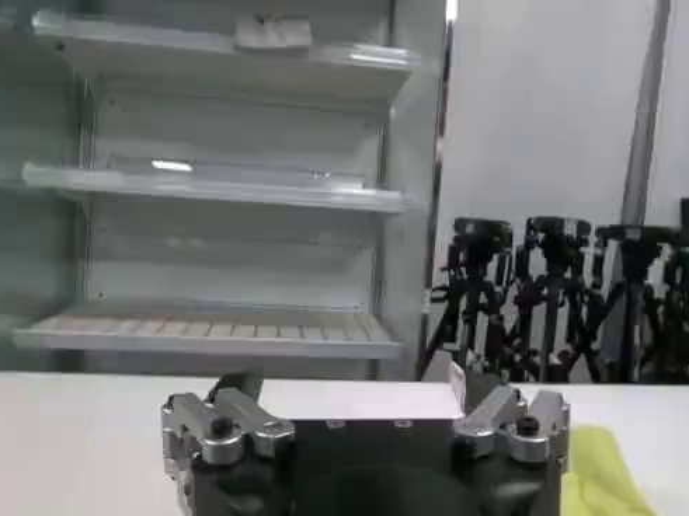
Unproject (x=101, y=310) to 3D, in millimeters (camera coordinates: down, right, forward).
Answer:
(146, -673, 1258)

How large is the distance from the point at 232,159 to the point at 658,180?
1706 mm

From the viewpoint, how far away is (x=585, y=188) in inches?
74.02

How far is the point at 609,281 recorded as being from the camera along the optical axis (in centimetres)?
158.2

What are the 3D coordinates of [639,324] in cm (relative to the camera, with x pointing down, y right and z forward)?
(20.1, 88.9, 140.9)

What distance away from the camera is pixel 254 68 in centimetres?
120.9

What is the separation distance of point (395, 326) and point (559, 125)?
1.171m

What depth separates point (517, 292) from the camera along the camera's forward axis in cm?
134.0

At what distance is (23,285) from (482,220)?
1176 mm

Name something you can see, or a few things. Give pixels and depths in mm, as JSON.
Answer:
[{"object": "yellow-green cloth", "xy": [605, 470], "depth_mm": 448}]

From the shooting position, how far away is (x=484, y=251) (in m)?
1.278

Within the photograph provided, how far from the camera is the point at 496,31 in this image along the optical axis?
5.783 feet

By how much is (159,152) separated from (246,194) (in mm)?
513

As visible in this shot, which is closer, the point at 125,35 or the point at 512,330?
the point at 125,35

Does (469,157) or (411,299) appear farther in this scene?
(469,157)

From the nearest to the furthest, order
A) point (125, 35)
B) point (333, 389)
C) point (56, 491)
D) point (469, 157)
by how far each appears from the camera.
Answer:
1. point (56, 491)
2. point (333, 389)
3. point (125, 35)
4. point (469, 157)

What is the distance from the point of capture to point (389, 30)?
146.5 cm

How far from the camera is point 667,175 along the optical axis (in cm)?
192.4
